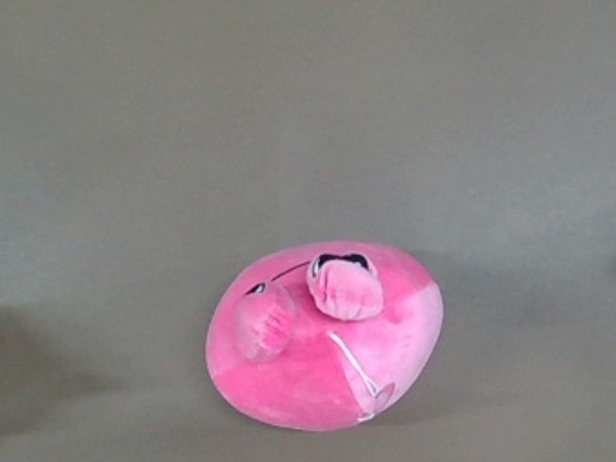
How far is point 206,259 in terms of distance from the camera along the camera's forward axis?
664 mm

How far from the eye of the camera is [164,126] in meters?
0.681

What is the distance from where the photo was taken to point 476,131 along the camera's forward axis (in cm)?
63.6

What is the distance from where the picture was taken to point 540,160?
62.5 cm

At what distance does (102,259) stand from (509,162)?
0.383 metres

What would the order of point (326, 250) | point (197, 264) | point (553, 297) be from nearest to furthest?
point (326, 250) → point (553, 297) → point (197, 264)

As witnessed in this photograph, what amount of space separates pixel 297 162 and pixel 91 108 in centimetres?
19.7

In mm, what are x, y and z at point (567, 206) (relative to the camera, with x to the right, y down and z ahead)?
(235, -23, 617)

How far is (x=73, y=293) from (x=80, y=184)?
0.330 ft

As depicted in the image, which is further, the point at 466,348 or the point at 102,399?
the point at 102,399

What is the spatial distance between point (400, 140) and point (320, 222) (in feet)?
0.341

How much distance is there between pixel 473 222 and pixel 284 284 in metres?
0.220

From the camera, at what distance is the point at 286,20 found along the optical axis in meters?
0.673

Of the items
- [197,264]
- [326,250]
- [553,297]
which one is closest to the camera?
[326,250]

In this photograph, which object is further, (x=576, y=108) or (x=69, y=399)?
(x=69, y=399)

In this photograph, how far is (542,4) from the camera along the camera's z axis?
2.091 feet

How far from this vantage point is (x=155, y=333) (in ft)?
2.181

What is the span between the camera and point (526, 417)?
60.5 cm

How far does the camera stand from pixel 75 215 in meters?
0.687

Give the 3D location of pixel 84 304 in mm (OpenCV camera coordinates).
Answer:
(-203, 70, 677)

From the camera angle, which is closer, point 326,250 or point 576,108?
point 326,250

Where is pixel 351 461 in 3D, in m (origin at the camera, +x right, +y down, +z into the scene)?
(0.040, 0.210, 0.627)

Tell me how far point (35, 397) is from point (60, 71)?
0.301 metres
